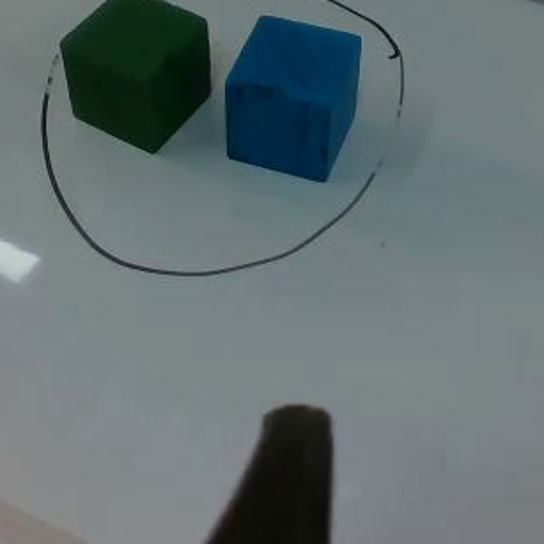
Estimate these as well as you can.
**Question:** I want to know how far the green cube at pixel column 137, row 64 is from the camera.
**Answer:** approximately 482 millimetres

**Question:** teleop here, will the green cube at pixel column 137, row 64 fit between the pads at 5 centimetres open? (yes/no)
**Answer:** no

